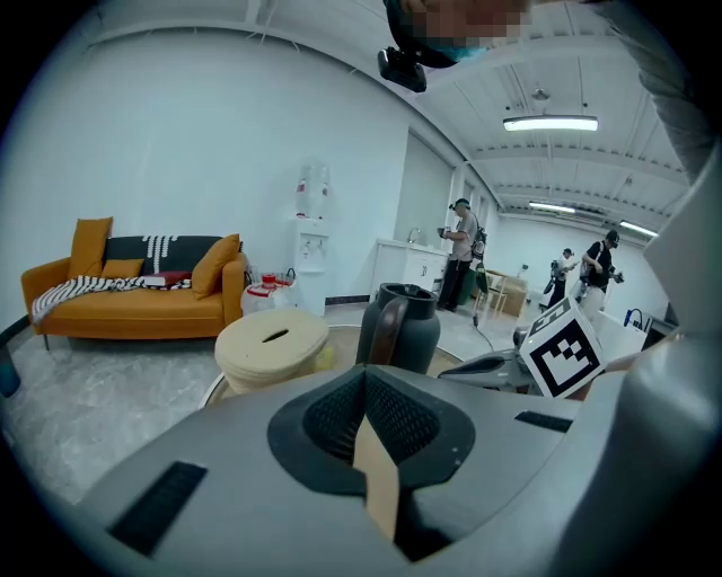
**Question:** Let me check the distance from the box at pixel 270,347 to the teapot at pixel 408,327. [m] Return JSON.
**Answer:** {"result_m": 0.21}

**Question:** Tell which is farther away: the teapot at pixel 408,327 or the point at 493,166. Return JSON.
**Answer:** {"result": "point at 493,166"}

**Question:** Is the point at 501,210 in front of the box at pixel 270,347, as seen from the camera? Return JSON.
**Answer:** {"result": false}

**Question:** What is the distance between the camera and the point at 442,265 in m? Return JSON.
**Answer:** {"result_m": 2.18}

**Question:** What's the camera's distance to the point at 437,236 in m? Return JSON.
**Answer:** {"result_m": 2.98}

